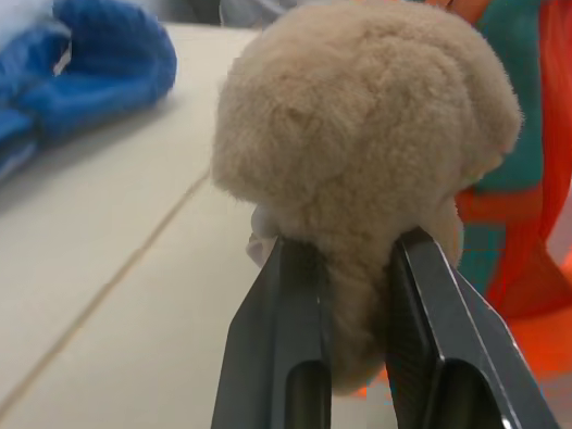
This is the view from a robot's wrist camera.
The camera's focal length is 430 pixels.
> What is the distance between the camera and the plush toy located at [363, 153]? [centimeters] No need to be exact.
That's 7 cm.
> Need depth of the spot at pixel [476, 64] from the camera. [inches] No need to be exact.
Depth: 3 in.
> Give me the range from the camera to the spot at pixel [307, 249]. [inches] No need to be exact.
Close to 3 in.
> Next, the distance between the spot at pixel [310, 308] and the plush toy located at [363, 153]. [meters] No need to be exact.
It's about 0.03 m.
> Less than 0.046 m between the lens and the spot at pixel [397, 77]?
no
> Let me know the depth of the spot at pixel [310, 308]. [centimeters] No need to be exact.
Close to 6 cm.
